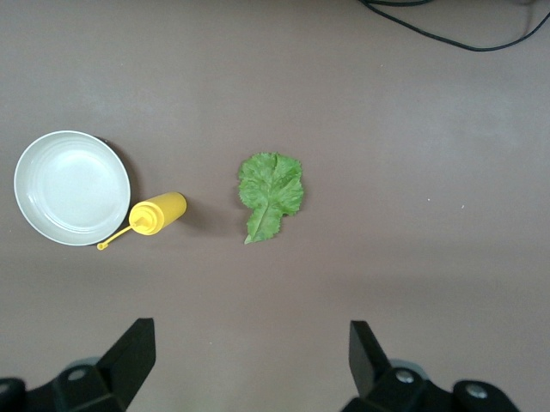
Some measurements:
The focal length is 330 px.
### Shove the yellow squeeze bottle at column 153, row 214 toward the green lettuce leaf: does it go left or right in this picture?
right

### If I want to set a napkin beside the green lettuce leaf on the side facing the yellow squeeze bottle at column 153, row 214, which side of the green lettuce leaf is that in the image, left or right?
left

